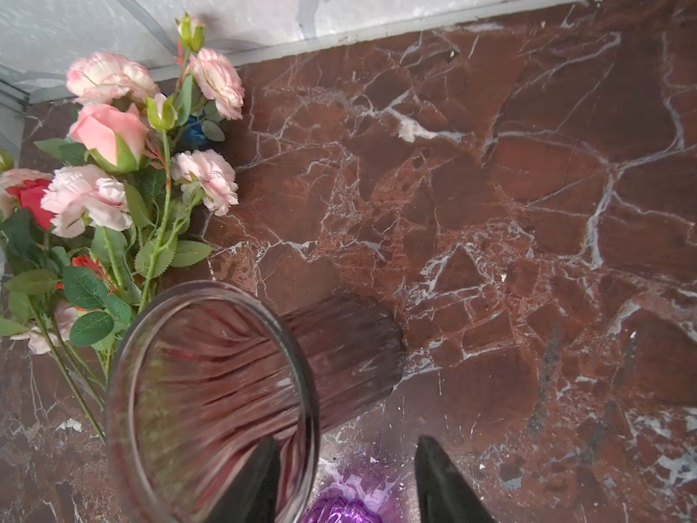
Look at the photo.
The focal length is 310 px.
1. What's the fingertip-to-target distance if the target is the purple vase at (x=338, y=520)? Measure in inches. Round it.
10
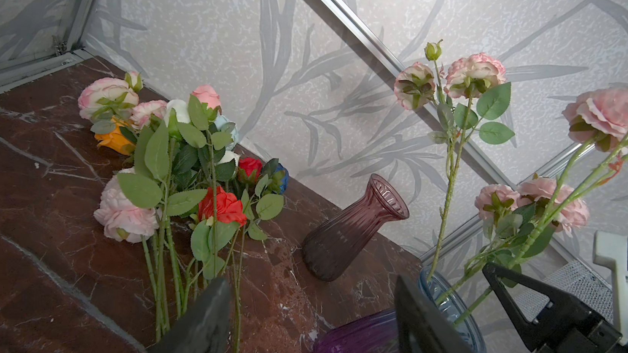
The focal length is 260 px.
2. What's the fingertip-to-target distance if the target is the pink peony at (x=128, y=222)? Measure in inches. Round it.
11
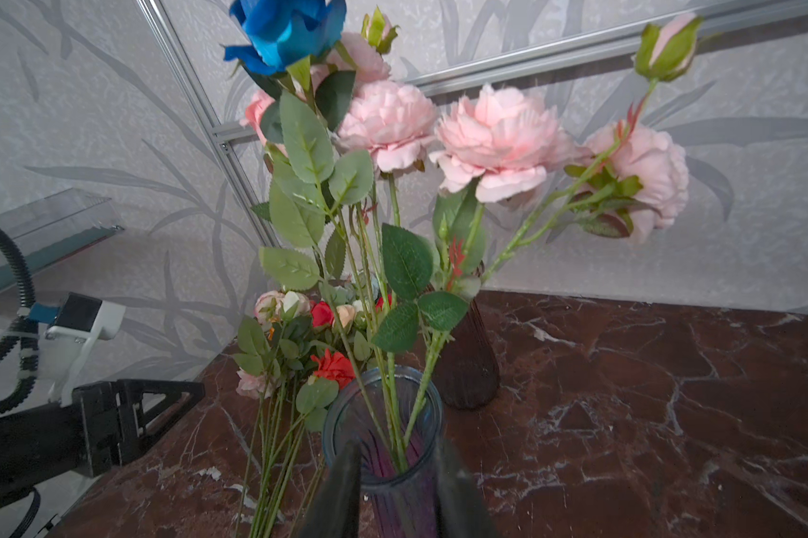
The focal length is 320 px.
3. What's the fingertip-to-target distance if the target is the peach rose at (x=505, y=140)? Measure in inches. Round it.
5
